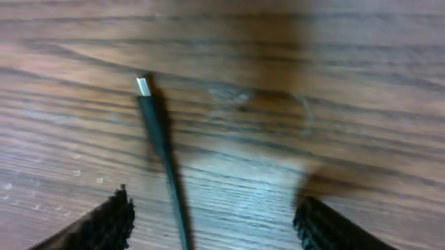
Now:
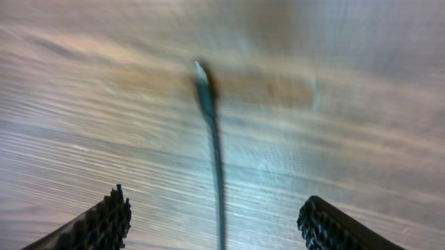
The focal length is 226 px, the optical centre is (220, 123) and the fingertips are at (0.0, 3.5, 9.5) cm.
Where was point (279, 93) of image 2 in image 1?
[255, 116]
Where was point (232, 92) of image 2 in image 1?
[191, 115]
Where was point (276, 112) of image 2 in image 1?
[253, 142]
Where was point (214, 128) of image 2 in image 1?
[170, 162]
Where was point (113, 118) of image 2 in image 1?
[46, 151]
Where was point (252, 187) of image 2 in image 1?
[229, 237]
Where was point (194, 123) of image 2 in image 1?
[147, 156]
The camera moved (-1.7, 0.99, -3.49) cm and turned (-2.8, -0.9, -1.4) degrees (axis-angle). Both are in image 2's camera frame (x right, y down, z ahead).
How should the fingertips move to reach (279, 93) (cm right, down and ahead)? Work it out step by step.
In image 1: (255, 116)
Lens distortion: small
With the camera's turn undone = (255, 116) rotated by (2.8, 0.9, 1.4) degrees = (259, 106)
Shift in x = 259 - 279 = -20 px
Pixels from centre = 259 - 220 = 39 px
Depth = (focal length × move right - pixels from centre × move ahead) / shift = (226 × (-1.7) - 39 × (-3.49)) / (-20) = (-384.2 - (-136.11)) / (-20) = -248.09 / (-20) = 12.4 cm
Right of the camera = (x - centre x) × depth / focal length = (279 - 220) × 12.4 / 226 = 3.2 cm
Down from the camera = (y - centre y) × depth / focal length = (93 - 123) × 12.4 / 226 = -1.6 cm
From the fingertips = (right, down, depth) - fingertips = (3.2, -1.6, 12.4) - (0.0, 3.5, 9.5) = (3.2, -5.1, 2.9) cm
Would the fingertips close on that exact spot? no
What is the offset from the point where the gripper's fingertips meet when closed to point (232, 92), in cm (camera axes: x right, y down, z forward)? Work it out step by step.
In image 1: (191, 115)
Lens distortion: small
With the camera's turn undone = (191, 115) rotated by (2.8, 0.9, 1.4) degrees = (195, 103)
Shift in x = 195 - 232 = -37 px
Pixels from centre = 195 - 220 = -25 px
Depth = (focal length × move right - pixels from centre × move ahead) / shift = (226 × (-1.7) - (-25) × (-3.49)) / (-37) = (-384.2 - 87.25) / (-37) = -471.45 / (-37) = 12.7 cm
Right of the camera = (x - centre x) × depth / focal length = (232 - 220) × 12.7 / 226 = 0.7 cm
Down from the camera = (y - centre y) × depth / focal length = (92 - 123) × 12.7 / 226 = -1.7 cm
From the fingertips = (right, down, depth) - fingertips = (0.7, -1.7, 12.7) - (0.0, 3.5, 9.5) = (0.7, -5.2, 3.2) cm
Would the fingertips close on that exact spot? no
